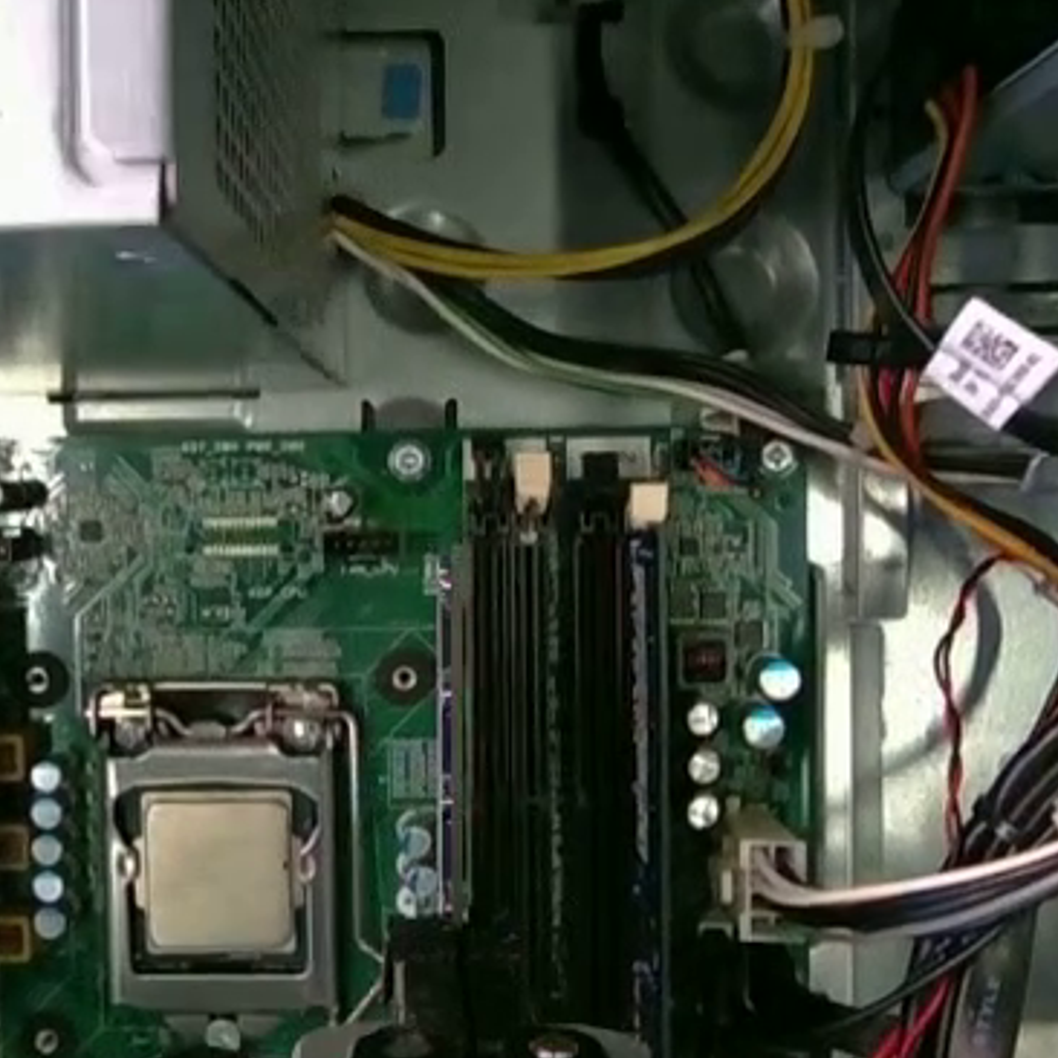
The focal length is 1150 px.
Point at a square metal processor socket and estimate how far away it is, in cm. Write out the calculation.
Pixel: (215, 891)
Opposite edges: (218, 790), (218, 952)
Size in the image = 952 - 790 = 162 px
True size ≈ 3.3 cm
Distance from the camera = focal length × true size / size in the image = 1150 × 3.3 / 162 = 23.4 cm
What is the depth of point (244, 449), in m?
0.231
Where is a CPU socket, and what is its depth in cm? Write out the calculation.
Pixel: (224, 807)
Opposite edges: (224, 683), (224, 1013)
Size in the image = 1013 - 683 = 330 px
True size ≈ 6.5 cm
Distance from the camera = focal length × true size / size in the image = 1150 × 6.5 / 330 = 22.7 cm
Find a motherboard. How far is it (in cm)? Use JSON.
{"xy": [56, 761], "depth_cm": 23.1}
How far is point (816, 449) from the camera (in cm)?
22.9
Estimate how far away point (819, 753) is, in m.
0.227
